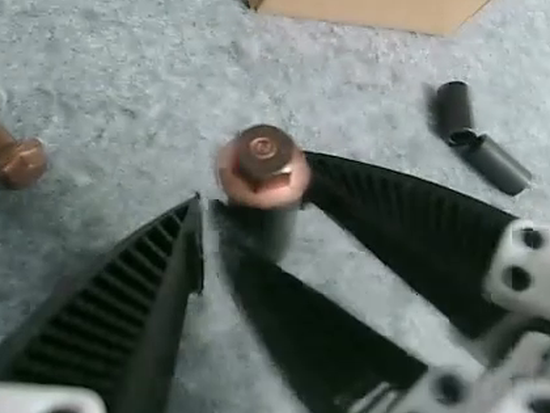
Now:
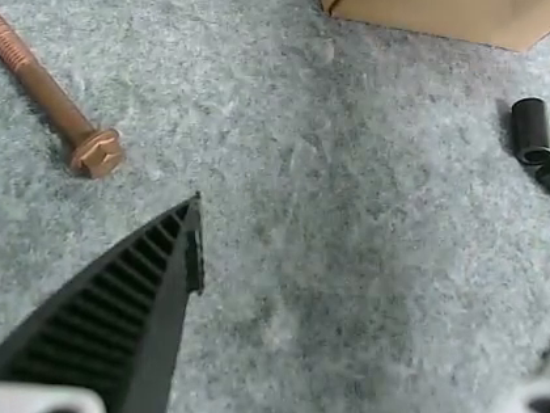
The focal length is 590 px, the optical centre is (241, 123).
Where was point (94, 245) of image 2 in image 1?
[22, 255]
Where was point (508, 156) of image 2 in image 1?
[435, 138]
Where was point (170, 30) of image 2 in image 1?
[94, 37]
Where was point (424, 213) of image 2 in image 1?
hidden
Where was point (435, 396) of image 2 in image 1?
hidden
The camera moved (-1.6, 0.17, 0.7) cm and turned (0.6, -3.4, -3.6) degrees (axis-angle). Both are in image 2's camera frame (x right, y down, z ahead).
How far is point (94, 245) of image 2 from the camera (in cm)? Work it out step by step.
Same point in image 1: (22, 255)
Lens distortion: small
Without the rotation = (22, 255) rotated by (-0.6, 3.4, 3.6) degrees = (53, 246)
Parallax in x = 53 − 94 = -41 px
Pixels from centre = 53 − 241 = -188 px
Depth = (focal length × move right − pixels from centre × move ahead) / parallax = (590 × (-1.6) − (-188) × 0.7) / (-41) = (-944 − (-131.6)) / (-41) = -812.4 / (-41) = 19.8 cm
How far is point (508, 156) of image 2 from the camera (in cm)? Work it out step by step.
Same point in image 1: (435, 138)
Lens distortion: small
Without the rotation = (435, 138) rotated by (-0.6, 3.4, 3.6) degrees = (473, 158)
Parallax in x = 473 − 508 = -35 px
Pixels from centre = 473 − 241 = 232 px
Depth = (focal length × move right − pixels from centre × move ahead) / parallax = (590 × (-1.6) − 232 × 0.7) / (-35) = (-944 − 162.4) / (-35) = -1106.4 / (-35) = 31.6 cm
